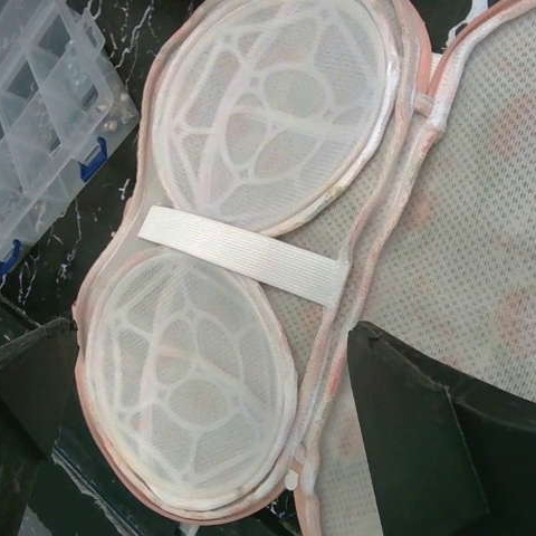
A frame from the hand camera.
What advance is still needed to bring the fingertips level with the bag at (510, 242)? about 6.1 cm
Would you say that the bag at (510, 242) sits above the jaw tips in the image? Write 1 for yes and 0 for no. 1
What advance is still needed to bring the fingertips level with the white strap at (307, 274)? about 6.8 cm
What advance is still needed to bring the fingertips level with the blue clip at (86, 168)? about 19.7 cm
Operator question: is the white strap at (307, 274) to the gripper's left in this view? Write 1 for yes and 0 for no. 0
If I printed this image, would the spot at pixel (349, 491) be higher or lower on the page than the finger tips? lower
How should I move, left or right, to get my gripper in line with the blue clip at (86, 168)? left
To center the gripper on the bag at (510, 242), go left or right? right
